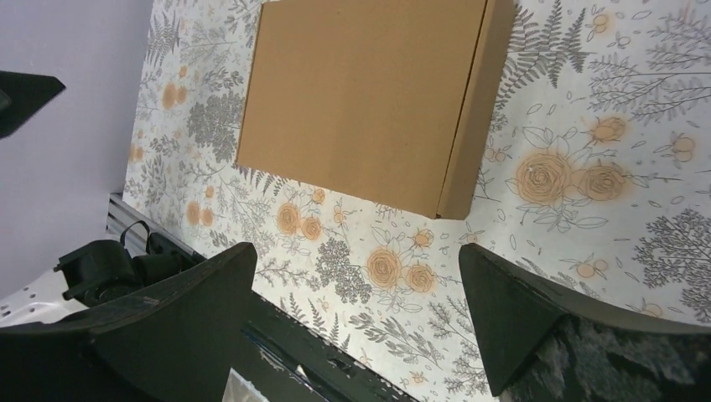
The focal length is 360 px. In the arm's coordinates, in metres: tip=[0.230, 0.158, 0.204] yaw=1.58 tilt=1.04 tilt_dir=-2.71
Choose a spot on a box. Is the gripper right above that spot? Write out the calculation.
Box: at (374, 79)
Spot straight below the gripper: (494, 231)
Gap right in the picture ≈ -0.079 m
Gap up in the picture ≈ 0.130 m
Picture right, in the arm's axes = (cos(yaw), sin(yaw)) = (cos(1.58), sin(1.58)) = (-0.009, 1.000)
Picture up, in the arm's axes = (-sin(yaw), cos(yaw)) = (-1.000, -0.009)
Move = gap right · picture right + gap up · picture up = -0.079 · (-0.009, 1.000) + 0.130 · (-1.000, -0.009) = (-0.129, -0.080) m
Target = tip + move = (0.230, 0.158) + (-0.129, -0.080) = (0.101, 0.078) m
Distance to move = √((-0.129)² + (-0.080)²) = 0.152 m
Lined up (within 0.02 m)? 0.152 ≥ 0.02, so no
